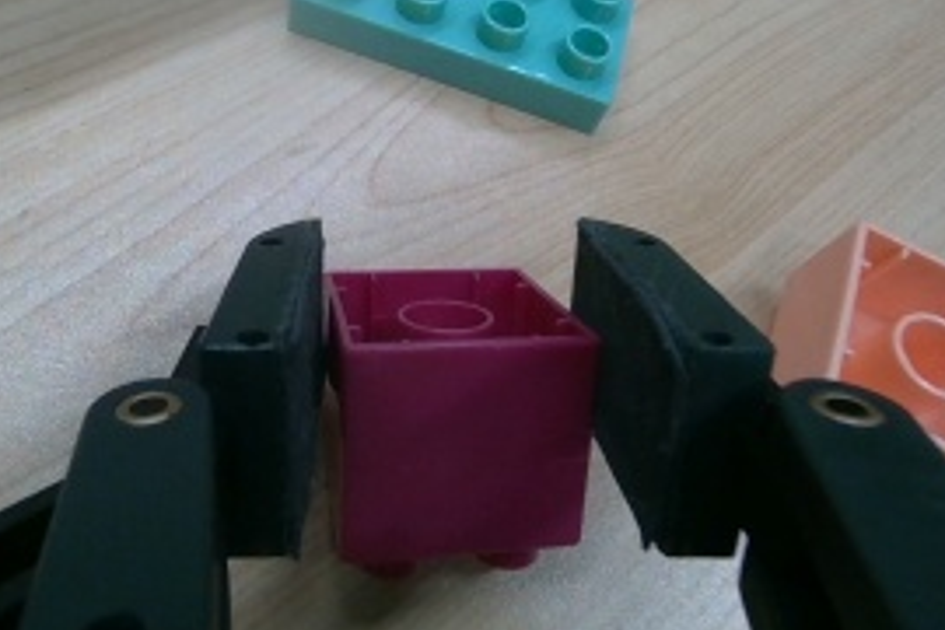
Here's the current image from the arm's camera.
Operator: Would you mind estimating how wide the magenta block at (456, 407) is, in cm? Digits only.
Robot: 2.8
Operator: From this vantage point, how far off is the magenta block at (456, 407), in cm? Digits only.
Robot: 8.1
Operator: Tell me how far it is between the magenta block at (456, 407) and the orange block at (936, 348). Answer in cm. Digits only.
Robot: 8.0
